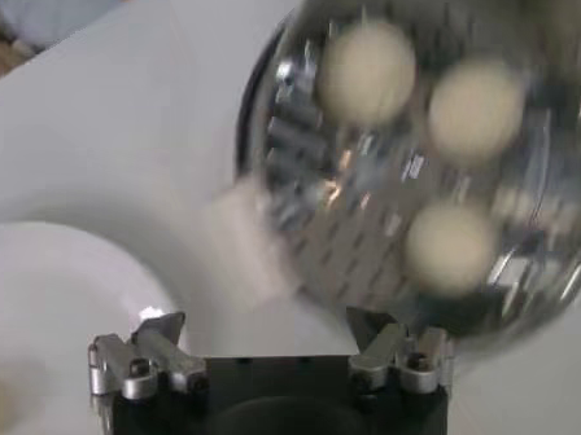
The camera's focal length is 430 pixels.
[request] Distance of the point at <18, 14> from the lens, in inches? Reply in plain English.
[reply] 33.9in from the camera.
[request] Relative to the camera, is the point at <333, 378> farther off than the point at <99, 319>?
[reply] No
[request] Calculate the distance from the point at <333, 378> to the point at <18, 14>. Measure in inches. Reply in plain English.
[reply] I get 40.9in.
